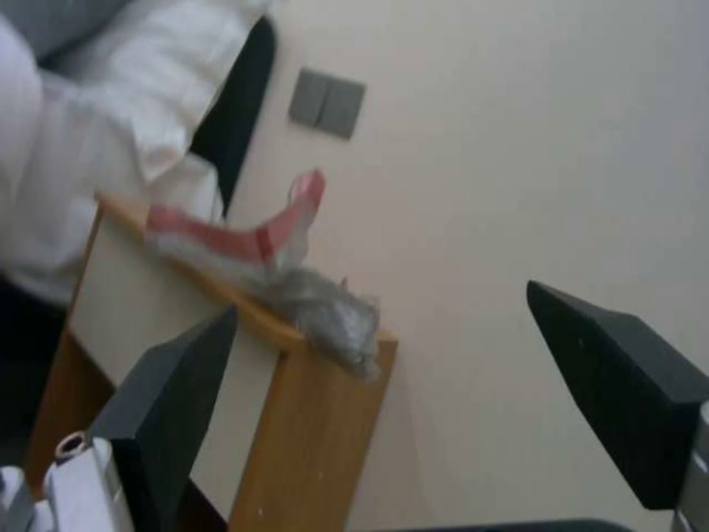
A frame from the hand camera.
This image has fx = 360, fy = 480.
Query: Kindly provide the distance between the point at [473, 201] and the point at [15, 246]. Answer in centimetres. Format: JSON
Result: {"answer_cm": 71.4}
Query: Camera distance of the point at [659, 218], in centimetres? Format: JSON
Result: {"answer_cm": 50.9}
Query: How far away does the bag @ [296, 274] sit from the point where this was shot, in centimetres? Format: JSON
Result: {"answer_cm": 38.3}
